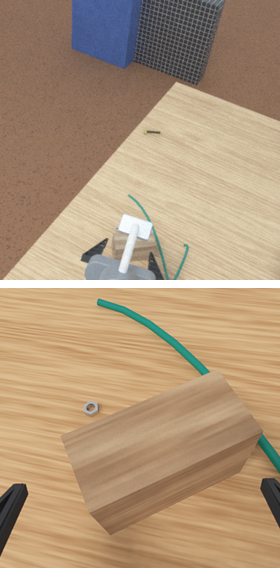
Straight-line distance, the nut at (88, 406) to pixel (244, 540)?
Around 5.1 inches.
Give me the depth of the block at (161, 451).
Around 5.6 inches.
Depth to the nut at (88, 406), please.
Around 8.7 inches.
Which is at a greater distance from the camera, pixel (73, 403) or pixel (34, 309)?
Pixel (34, 309).
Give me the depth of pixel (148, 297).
Around 10.7 inches.
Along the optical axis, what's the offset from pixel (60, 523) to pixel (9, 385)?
Around 2.0 inches.
